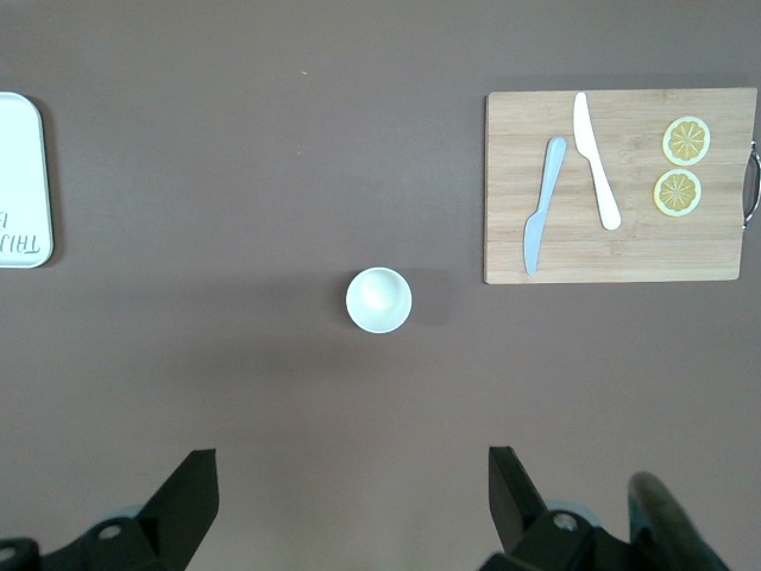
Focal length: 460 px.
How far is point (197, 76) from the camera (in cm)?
57.7
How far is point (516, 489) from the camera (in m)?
0.120
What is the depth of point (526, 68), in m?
0.576
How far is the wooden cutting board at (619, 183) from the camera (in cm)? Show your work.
Real span ≈ 24.4 cm
Edges: (618, 89), (621, 282)
Span in the image = sqrt((621 - 618)^2 + (282 - 89)^2) = 193 px
Distance = focal length * real span / span in the image = 460 * 24.4 / 193 = 58.2 cm
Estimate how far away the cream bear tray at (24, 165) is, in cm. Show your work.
Real span ≈ 21.6 cm
Edges: (27, 98), (27, 268)
Span in the image = 268 - 98 = 170 px
Distance = focal length * real span / span in the image = 460 * 21.6 / 170 = 58.4 cm
